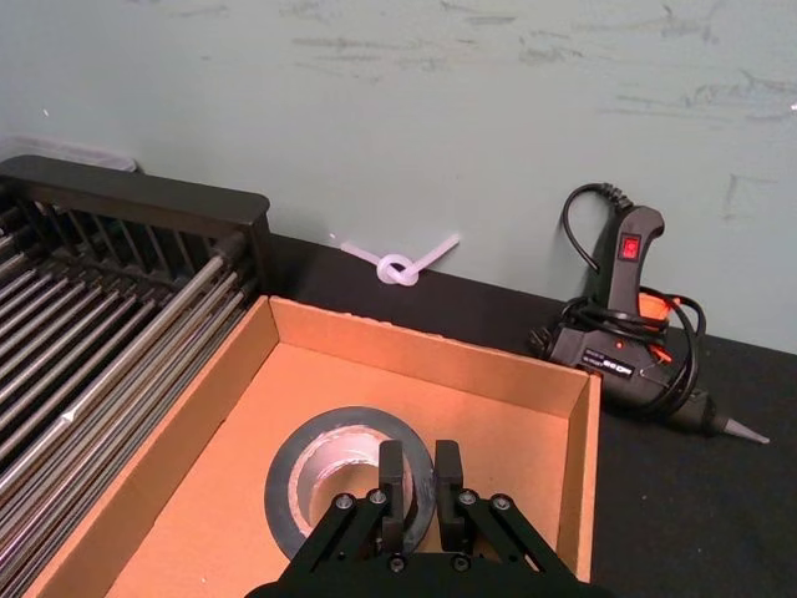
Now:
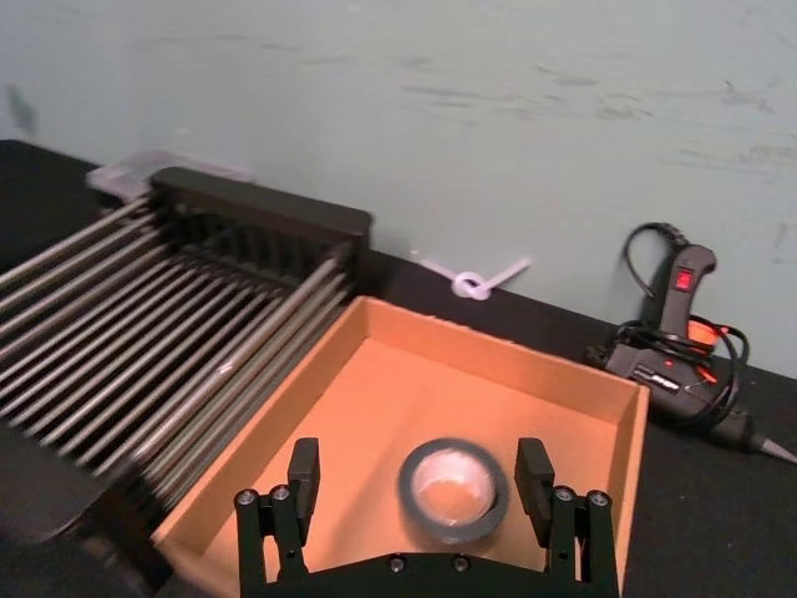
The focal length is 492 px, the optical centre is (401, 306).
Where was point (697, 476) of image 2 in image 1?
[659, 470]
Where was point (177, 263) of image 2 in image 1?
[45, 273]
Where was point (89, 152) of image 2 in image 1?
out of view
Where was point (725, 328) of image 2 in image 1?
[677, 298]
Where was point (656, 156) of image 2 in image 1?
[591, 105]
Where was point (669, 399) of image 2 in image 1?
[622, 385]
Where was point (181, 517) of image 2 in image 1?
out of view
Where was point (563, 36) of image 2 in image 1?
out of view
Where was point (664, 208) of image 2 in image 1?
[603, 168]
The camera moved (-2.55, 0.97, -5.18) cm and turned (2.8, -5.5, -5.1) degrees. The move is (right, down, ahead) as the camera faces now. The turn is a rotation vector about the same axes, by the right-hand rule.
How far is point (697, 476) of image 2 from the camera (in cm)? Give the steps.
Match in image 1: (659, 470)
Lens distortion: small
Without the rotation = (659, 470) rotated by (-2.8, 5.5, 5.1) degrees = (710, 534)
Disparity in y = 534 - 476 = 58 px
Pixels from centre = 534 - 306 = 228 px
Depth = (focal length * move down - pixels from centre * move ahead) / disparity = (492 * 0.97 - 228 * (-5.18)) / 58 = (477.24 - (-1181.04)) / 58 = 1658.28 / 58 = 28.6 cm
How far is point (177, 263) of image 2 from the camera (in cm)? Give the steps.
Match in image 1: (45, 273)
Lens distortion: small
Without the rotation = (45, 273) rotated by (-2.8, 5.5, 5.1) degrees = (116, 271)
Disparity in x = 116 - 177 = -61 px
Pixels from centre = 116 - 401 = -285 px
Depth = (focal length * move right - pixels from centre * move ahead) / disparity = (492 * (-2.55) - (-285) * (-5.18)) / (-61) = (-1254.6 - 1476.3) / (-61) = -2730.9 / (-61) = 44.8 cm
